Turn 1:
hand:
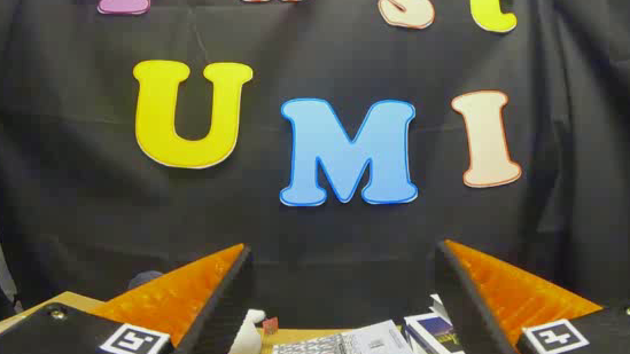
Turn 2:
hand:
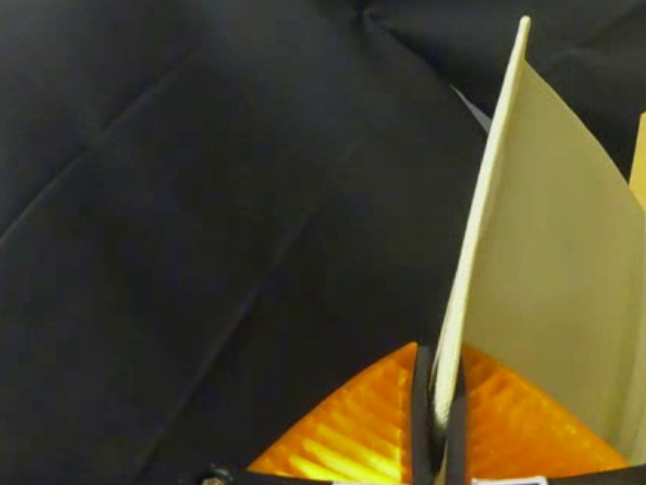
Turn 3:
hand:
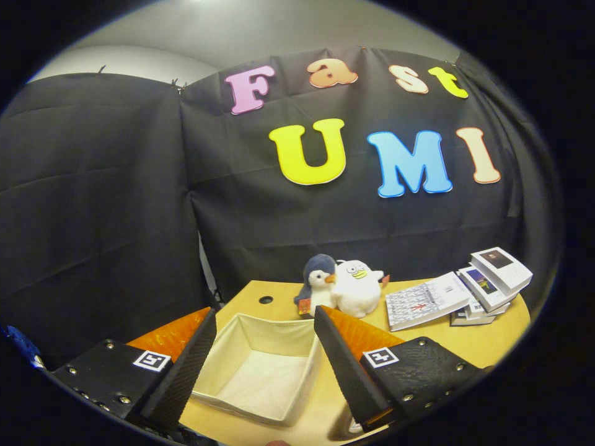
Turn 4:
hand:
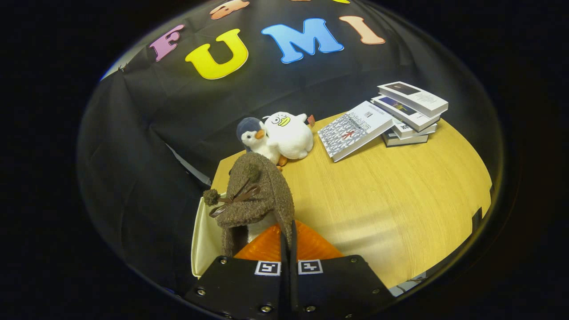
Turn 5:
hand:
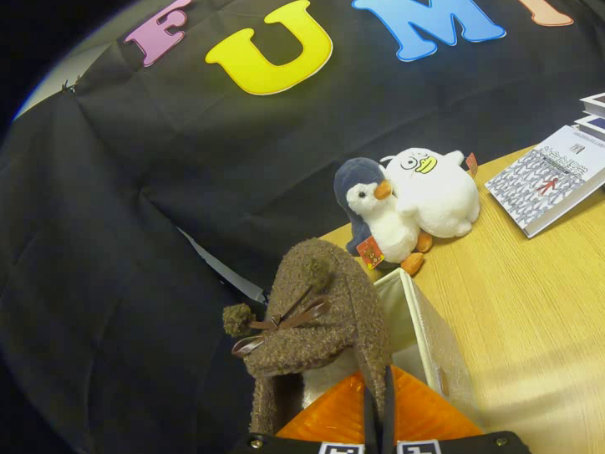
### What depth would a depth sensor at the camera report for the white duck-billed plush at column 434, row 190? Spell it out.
Sixteen inches.

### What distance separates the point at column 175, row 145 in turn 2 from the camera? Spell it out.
Twenty-eight inches.

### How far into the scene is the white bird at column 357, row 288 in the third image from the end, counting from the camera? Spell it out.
Twenty-one inches.

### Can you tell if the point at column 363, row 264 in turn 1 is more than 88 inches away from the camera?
No.

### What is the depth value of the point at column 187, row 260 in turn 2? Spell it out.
Twenty-seven inches.

